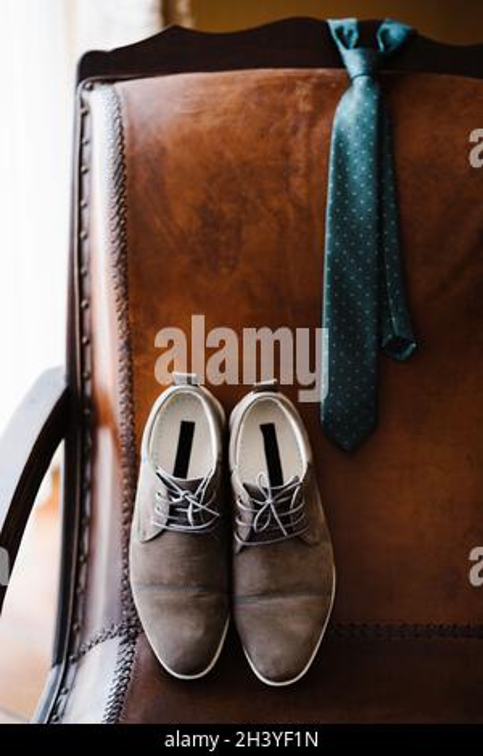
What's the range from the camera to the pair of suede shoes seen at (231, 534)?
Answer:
4.4 ft.
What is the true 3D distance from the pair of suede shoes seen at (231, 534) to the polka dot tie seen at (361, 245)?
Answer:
1.1 ft.
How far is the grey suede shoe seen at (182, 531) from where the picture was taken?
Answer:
4.3 ft.
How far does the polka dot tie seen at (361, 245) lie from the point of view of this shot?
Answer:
4.6 ft.
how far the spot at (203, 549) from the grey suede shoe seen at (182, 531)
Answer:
0.1 ft.
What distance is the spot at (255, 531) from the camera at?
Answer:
4.3 ft.
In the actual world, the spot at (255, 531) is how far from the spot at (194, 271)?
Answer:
1.0 ft.
